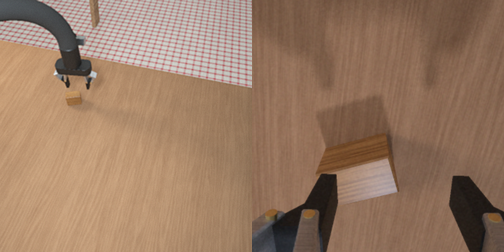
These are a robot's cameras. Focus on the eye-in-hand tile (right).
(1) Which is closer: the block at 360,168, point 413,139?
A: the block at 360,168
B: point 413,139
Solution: A
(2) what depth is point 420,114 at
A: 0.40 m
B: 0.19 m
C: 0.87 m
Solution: B
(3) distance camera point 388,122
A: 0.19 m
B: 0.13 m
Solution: A
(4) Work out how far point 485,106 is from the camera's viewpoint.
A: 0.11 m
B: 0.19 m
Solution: B
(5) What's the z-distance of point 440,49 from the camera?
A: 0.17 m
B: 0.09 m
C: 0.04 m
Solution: A
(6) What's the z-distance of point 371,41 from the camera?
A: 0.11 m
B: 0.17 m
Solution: B
